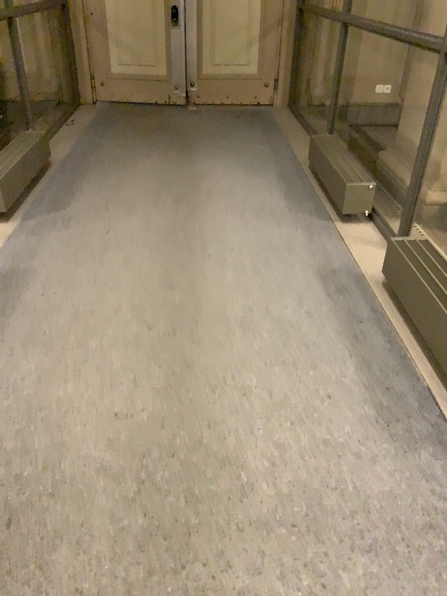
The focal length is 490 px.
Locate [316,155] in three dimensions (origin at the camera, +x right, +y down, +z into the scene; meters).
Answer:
(0.77, -1.11, 4.05)

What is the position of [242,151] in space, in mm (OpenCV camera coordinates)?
(188, -1344, 4727)

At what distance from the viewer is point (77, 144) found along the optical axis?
4.71 m

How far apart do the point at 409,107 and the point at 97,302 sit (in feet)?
9.03

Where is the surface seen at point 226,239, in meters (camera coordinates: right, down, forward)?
(0.02, -0.33, 3.13)

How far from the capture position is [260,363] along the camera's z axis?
2.13m

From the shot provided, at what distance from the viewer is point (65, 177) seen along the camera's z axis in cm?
399

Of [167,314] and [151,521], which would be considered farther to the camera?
[167,314]

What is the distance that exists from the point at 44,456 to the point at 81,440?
5.2 inches

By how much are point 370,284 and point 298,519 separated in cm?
152

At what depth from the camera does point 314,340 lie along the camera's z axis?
2.28 metres

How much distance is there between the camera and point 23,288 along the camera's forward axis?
261 centimetres

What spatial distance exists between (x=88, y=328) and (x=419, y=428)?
1481mm

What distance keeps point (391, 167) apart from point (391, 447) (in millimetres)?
2607

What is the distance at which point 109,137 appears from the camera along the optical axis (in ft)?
16.2

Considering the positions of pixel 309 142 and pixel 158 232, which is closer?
pixel 158 232

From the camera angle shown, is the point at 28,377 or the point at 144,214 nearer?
the point at 28,377

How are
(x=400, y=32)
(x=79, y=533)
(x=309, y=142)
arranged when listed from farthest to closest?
(x=309, y=142) > (x=400, y=32) > (x=79, y=533)

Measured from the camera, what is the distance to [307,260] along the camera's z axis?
2.92 metres

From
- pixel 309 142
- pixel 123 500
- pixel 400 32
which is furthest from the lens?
pixel 309 142

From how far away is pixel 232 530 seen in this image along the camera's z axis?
149cm

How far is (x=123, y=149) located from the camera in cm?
465

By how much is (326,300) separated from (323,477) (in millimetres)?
1096
